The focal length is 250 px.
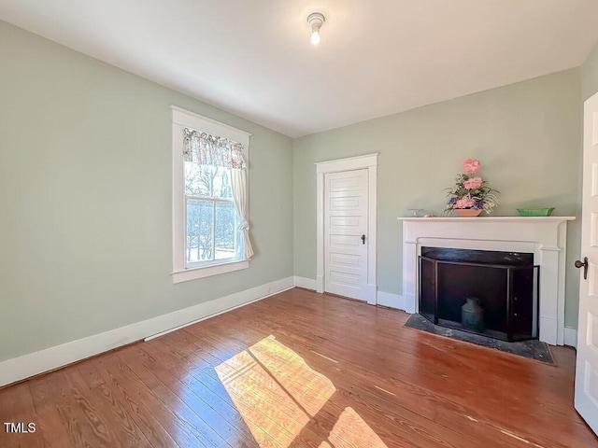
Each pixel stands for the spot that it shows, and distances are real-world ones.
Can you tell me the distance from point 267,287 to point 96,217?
8.17 feet

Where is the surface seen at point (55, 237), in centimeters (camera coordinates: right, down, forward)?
(-204, 11, 207)

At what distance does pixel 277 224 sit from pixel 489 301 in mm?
3031

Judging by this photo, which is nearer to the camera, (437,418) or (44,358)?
(437,418)

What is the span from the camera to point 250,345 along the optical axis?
2479 millimetres

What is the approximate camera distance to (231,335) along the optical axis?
2.69 meters

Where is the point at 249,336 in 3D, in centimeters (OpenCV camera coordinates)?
(-54, 122, 268)

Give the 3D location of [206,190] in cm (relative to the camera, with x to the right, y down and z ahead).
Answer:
(-120, -43, 319)

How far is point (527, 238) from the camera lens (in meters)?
2.56

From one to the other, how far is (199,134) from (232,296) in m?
2.19

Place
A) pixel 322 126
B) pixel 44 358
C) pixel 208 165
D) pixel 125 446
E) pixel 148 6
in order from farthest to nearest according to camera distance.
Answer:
pixel 322 126
pixel 208 165
pixel 44 358
pixel 148 6
pixel 125 446

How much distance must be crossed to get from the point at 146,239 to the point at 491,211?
3.85m

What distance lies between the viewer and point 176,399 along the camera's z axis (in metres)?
1.74

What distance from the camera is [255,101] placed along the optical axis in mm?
3109

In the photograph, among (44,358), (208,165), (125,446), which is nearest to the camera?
(125,446)

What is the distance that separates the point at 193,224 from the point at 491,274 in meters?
3.51

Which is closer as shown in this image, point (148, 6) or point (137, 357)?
point (148, 6)

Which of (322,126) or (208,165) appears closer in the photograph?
(208,165)

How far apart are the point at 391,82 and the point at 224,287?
3.23 metres

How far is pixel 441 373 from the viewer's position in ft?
6.65

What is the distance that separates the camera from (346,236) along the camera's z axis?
3.99m

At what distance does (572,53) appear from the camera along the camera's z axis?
2225mm

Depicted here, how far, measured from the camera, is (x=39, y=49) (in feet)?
6.56
